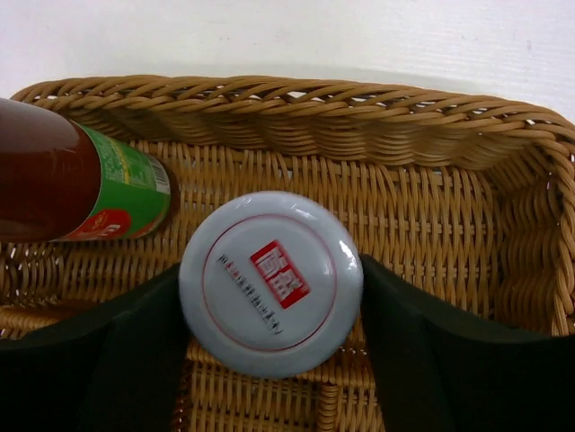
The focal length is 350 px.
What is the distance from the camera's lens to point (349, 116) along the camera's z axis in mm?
163

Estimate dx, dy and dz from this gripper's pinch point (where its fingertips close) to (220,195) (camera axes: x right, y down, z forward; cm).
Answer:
(-3.7, -3.4, 6.8)

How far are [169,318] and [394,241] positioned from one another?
0.136 metres

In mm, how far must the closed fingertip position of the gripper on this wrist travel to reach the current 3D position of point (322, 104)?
76

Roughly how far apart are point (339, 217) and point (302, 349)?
109mm

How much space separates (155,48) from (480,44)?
0.213 metres

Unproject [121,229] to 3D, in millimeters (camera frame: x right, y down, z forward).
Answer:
(-82, 5, 172)

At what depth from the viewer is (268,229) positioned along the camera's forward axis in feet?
0.370

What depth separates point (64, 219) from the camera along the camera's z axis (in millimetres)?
131

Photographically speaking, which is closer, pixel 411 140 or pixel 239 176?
pixel 411 140

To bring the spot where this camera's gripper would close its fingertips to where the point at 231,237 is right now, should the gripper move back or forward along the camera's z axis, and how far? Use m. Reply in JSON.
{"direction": "back", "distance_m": 0.036}

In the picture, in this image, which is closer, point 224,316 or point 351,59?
point 224,316

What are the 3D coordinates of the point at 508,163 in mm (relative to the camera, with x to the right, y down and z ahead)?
(111, -28, 176)

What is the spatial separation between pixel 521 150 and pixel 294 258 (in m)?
0.127

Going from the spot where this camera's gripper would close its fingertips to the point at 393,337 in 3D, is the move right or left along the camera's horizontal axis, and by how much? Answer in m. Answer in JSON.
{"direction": "right", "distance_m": 0.033}

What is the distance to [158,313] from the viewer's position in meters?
0.104

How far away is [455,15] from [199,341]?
23.9 cm

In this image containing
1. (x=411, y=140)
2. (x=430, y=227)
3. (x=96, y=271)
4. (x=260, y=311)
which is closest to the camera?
(x=260, y=311)

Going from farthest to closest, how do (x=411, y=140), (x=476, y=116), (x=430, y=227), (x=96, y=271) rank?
(x=96, y=271) > (x=430, y=227) > (x=411, y=140) > (x=476, y=116)

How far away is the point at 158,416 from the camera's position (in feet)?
0.337

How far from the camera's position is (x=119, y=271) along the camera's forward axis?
22.2 centimetres

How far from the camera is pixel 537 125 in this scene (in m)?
0.149

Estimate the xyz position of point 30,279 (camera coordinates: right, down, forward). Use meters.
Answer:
(-0.149, 0.035, 0.200)

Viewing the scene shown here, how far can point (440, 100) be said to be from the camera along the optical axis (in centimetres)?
15.6

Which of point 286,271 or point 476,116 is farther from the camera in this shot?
point 476,116

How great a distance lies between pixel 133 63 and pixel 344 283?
22.3 cm

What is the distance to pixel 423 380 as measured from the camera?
7.5cm
